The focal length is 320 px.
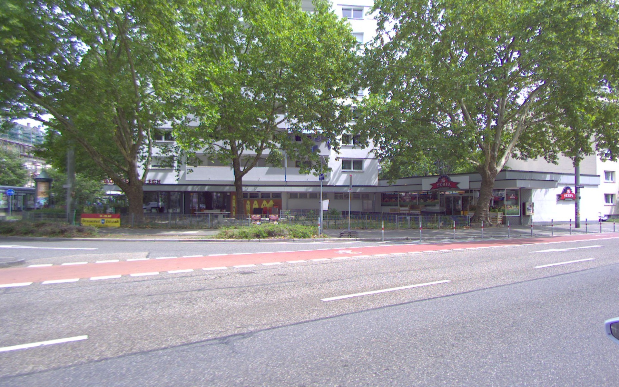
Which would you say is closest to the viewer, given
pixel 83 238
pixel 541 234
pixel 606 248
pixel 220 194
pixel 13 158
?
pixel 606 248

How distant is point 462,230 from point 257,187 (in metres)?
20.1

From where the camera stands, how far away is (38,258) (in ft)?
26.7

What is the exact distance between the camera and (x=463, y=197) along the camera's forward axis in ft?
107

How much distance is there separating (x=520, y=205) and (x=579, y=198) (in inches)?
311

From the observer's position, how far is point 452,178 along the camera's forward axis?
26889 mm

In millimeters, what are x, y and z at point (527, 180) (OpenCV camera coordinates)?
(16279, -1117, 23992)

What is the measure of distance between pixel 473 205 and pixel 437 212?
539 centimetres

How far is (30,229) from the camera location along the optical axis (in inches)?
580

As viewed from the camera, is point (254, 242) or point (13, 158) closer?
point (254, 242)

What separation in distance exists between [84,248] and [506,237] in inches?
682

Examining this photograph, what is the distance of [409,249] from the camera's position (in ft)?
34.1

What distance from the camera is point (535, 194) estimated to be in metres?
27.3

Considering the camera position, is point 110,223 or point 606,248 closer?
point 606,248

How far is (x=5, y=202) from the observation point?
38718mm

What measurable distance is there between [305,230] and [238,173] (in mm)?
15128

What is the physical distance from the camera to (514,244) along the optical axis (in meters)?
12.0

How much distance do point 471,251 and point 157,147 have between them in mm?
32167

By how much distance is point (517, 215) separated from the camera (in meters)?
26.4

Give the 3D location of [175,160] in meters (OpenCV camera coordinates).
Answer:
(-12.63, -3.17, 29.48)

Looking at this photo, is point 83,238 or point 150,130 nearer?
point 83,238

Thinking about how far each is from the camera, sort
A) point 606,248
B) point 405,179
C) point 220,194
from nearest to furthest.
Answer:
point 606,248
point 405,179
point 220,194

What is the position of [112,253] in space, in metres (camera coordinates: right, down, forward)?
(-5.79, 1.60, 9.24)
